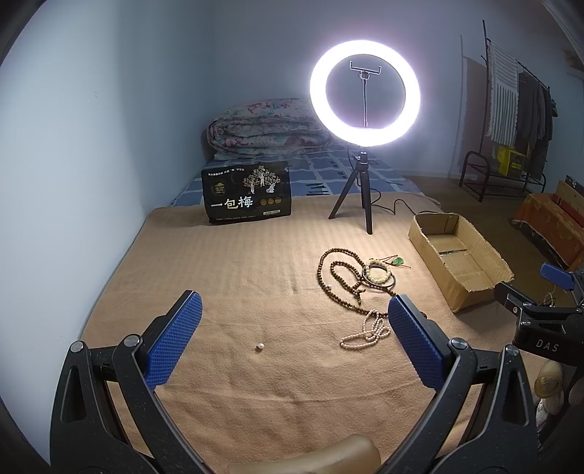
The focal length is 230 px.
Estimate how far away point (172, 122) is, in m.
0.768
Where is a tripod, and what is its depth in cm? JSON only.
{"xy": [361, 168], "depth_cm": 52.7}
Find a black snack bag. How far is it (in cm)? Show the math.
Location: (238, 193)
Edges: (203, 197), (289, 187)
Size in pixels = √((289 - 203)² + (197 - 187)²) = 87 px
Actual size ≈ 23.3 cm
Distance from the camera = focal length · actual size / size in pixels = 230 · 23.3 / 87 = 61.6 cm
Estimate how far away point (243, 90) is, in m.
1.367
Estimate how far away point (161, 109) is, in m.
0.662
